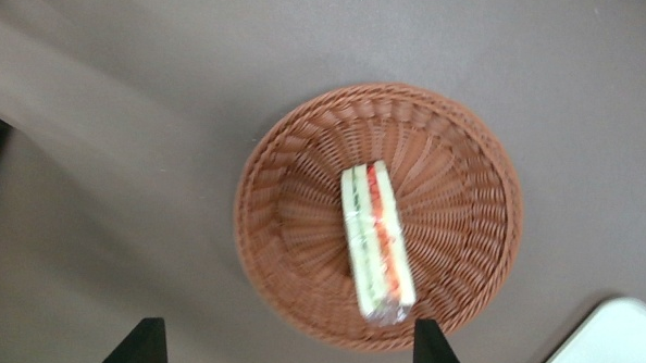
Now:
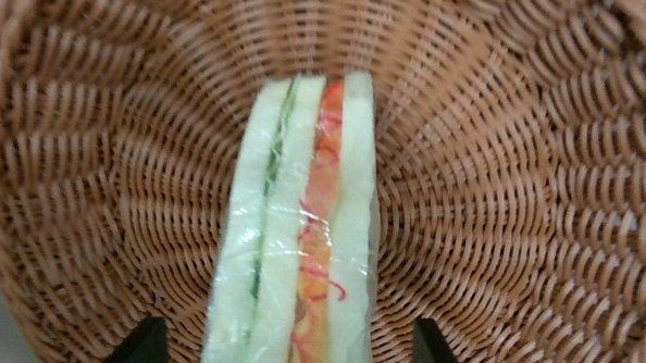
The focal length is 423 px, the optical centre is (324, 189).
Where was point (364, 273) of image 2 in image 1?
[399, 233]
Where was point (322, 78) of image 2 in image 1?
[365, 165]
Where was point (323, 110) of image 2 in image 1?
[369, 177]
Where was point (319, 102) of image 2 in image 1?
[366, 175]
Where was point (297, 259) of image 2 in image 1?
[375, 233]
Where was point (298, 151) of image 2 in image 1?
[364, 196]
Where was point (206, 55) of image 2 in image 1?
[312, 163]
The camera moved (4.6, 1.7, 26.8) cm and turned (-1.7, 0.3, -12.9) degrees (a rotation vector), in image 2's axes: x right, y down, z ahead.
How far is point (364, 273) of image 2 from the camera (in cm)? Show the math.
In image 1: (399, 233)
Lens distortion: small
Corrected for the turn = (399, 233) rotated by (1.7, -0.3, 12.9) degrees = (386, 236)
Parallax in y = 236 - 273 = -37 px
Pixels from centre = 236 - 189 = 47 px
Depth = (focal length * move down - pixels from centre * move ahead) / parallax = (423 * 1.7 - 47 * 26.8) / (-37) = (719.1 - 1259.6) / (-37) = -540.5 / (-37) = 14.6 cm
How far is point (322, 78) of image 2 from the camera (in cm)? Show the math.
In image 1: (365, 165)
Lens distortion: small
Corrected for the turn = (365, 165) rotated by (1.7, -0.3, 12.9) degrees = (369, 162)
Parallax in y = 162 - 78 = 84 px
Pixels from centre = 162 - 189 = -27 px
Depth = (focal length * move down - pixels from centre * move ahead) / parallax = (423 * 1.7 - (-27) * 26.8) / 84 = (719.1 - (-723.6)) / 84 = 1442.7 / 84 = 17.2 cm
